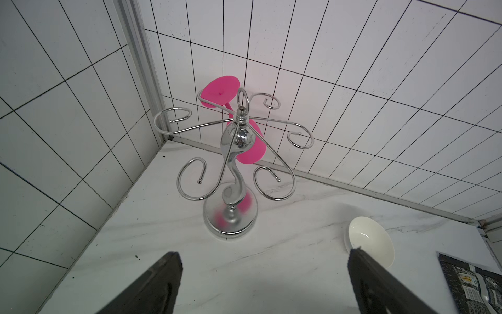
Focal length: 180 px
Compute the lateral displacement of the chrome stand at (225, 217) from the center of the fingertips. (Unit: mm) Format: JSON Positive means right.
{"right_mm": -83}
